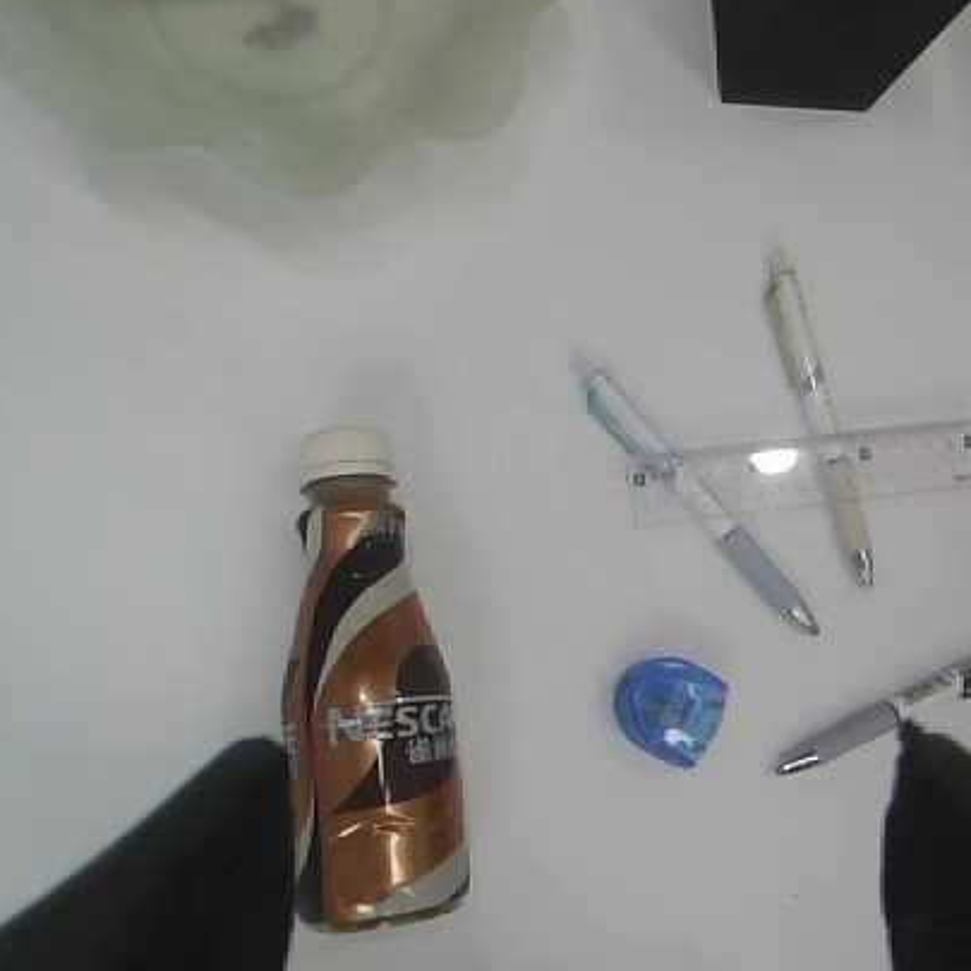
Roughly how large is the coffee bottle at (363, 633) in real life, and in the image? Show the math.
Physical span ≈ 16.2 cm
Edge pixels: (349, 429), (385, 924)
Span in pixels = √((385 - 349)² + (924 - 429)²) = 496 px
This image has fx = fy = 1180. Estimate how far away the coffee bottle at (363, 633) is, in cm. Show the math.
Depth = focal length · physical span / span in pixels = 1180 · 16.2 / 496 = 38.5 cm
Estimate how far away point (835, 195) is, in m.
0.522
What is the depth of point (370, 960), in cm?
41.6
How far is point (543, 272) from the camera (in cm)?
48.0
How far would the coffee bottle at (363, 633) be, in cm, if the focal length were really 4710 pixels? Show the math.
Depth = focal length · physical span / span in pixels = 4710 · 16.2 / 496 = 153.8 cm
